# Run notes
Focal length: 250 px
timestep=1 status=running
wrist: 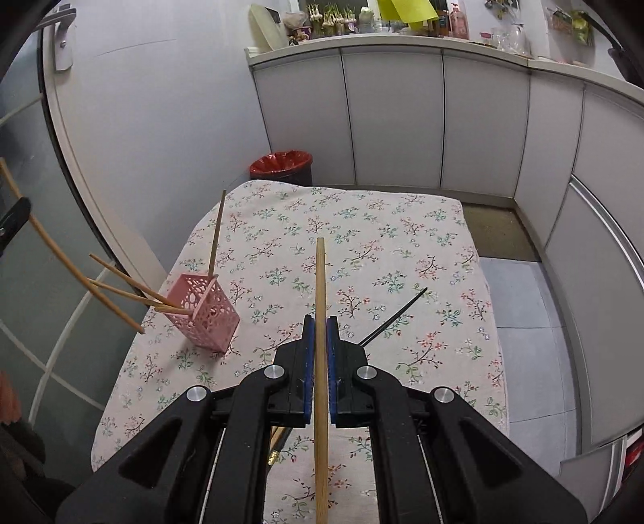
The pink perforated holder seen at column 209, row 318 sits 31 centimeters from the camera.
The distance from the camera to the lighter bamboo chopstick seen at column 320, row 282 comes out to 15 centimeters.
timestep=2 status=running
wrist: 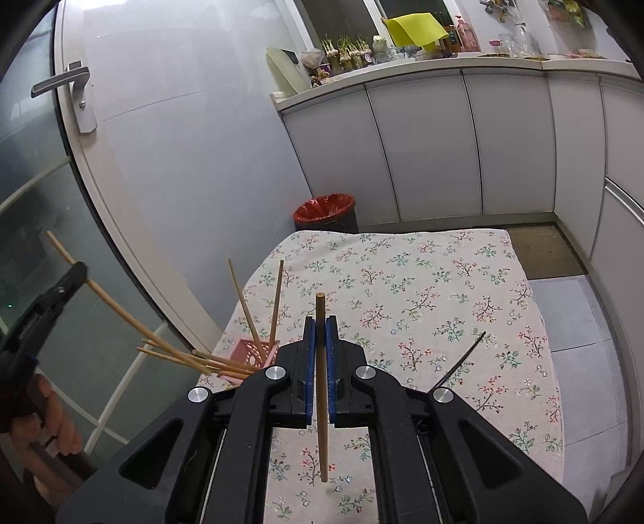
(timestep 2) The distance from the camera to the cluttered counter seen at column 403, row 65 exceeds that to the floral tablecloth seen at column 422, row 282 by 22 centimeters.
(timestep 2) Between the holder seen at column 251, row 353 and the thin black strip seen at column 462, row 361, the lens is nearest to the thin black strip.
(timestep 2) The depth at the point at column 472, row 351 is 30 centimeters.
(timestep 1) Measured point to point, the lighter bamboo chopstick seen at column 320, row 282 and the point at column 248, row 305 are 28 centimeters apart.
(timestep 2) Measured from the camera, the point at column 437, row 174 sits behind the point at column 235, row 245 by 17 centimeters.
